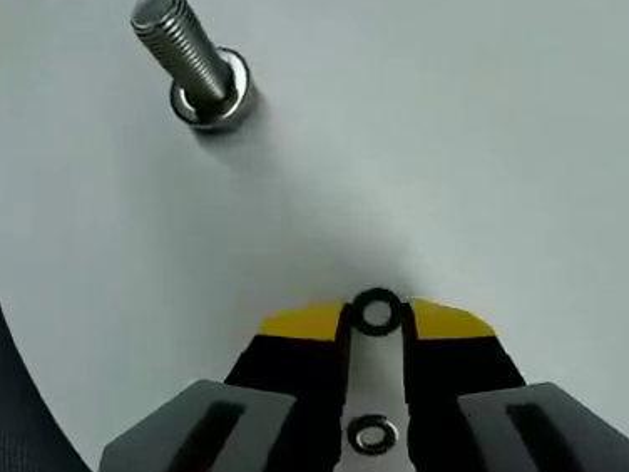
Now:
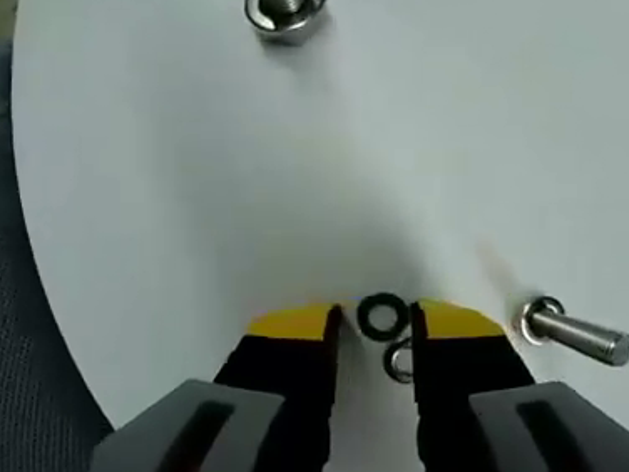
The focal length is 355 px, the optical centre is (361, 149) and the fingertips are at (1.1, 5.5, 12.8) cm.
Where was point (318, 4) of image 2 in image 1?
[243, 91]
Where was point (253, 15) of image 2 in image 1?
[180, 109]
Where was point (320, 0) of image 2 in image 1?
[245, 86]
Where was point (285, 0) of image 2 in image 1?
[209, 90]
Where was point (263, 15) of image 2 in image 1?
[191, 107]
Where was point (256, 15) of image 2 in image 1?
[184, 108]
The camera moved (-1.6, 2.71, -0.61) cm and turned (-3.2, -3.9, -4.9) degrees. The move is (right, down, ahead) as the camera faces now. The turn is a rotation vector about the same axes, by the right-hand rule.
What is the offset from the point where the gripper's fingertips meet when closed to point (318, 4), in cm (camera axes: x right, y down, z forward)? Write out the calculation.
Match in image 1: (243, 91)
Lens distortion: too large to triangulate
Depth ≈ 14.2 cm
Right of the camera ≈ -1.8 cm
Down from the camera ≈ -6.2 cm
Offset = (right, down, depth) − fingertips = (-1.8, -6.2, 14.2) − (1.1, 5.5, 12.8) = (-2.9, -11.7, 1.4) cm
Between the fingers? no
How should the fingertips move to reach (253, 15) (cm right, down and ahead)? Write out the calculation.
Match in image 1: (180, 109)
Lens distortion: too large to triangulate
Depth ≈ 14.2 cm
Right of the camera ≈ -4.7 cm
Down from the camera ≈ -5.8 cm
Offset = (right, down, depth) − fingertips = (-4.7, -5.8, 14.2) − (1.1, 5.5, 12.8) = (-5.8, -11.3, 1.4) cm
Between the fingers? no
